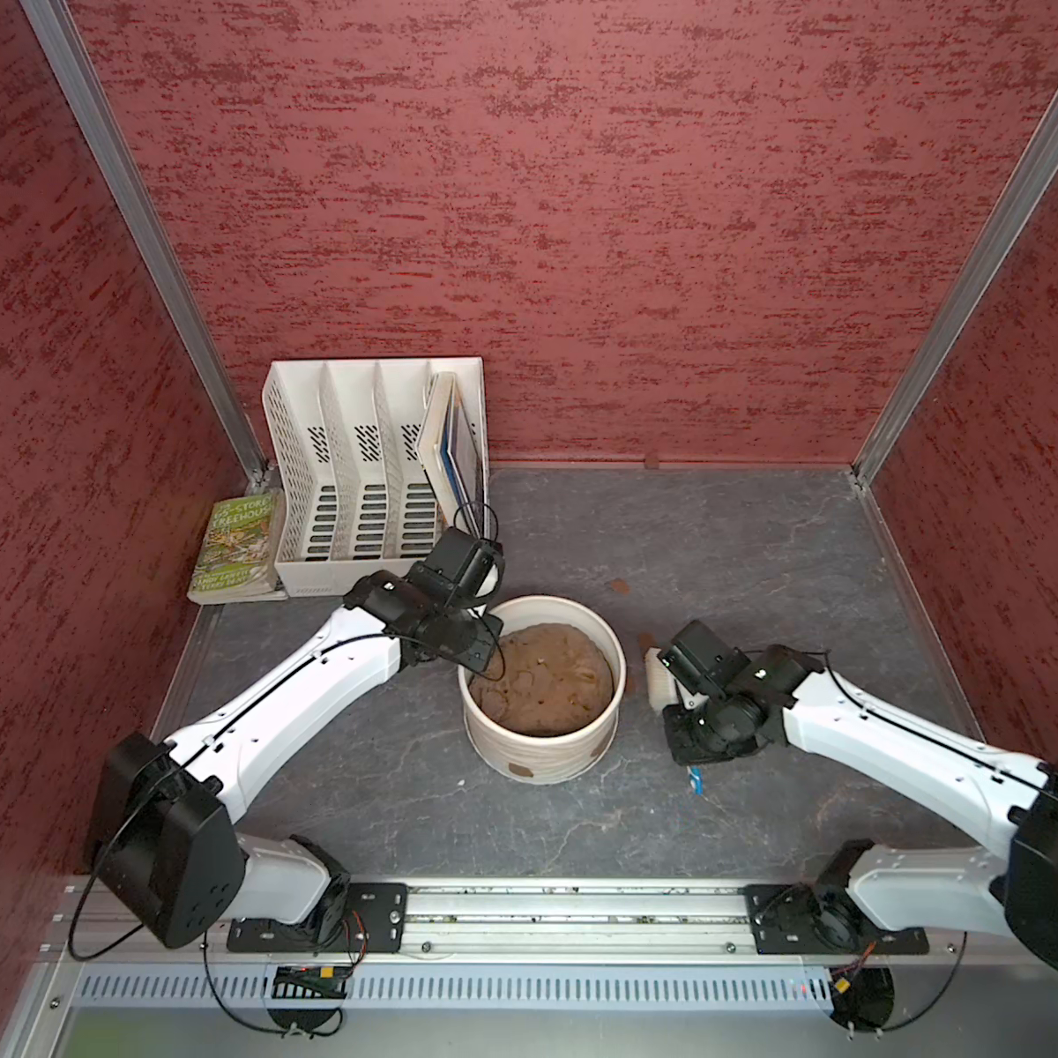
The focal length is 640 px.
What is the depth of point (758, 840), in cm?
81.9
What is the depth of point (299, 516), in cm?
110.1
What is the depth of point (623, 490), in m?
1.213
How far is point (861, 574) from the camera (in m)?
1.085
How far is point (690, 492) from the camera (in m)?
1.203
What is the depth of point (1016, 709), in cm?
89.0
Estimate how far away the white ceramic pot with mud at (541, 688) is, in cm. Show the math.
True span ≈ 23.9 cm
Edges: (541, 592), (541, 784)
Apparent span = 784 − 592 = 192 px
Distance from the camera = focal length × true span / apparent span = 640 × 23.9 / 192 = 79.7 cm
